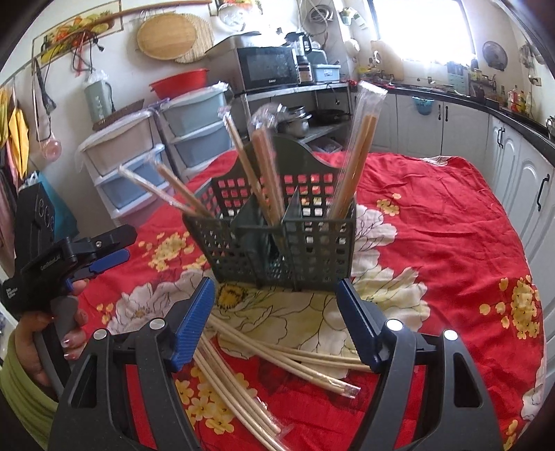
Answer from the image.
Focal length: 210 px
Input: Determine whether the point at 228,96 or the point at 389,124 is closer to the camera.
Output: the point at 228,96
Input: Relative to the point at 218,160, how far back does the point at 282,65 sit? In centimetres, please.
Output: about 27.9 cm
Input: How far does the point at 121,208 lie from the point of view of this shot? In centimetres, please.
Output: about 72.6 cm
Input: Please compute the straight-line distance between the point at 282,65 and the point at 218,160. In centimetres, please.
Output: about 78.4 cm
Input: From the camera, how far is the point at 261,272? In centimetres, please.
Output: about 24.2 cm
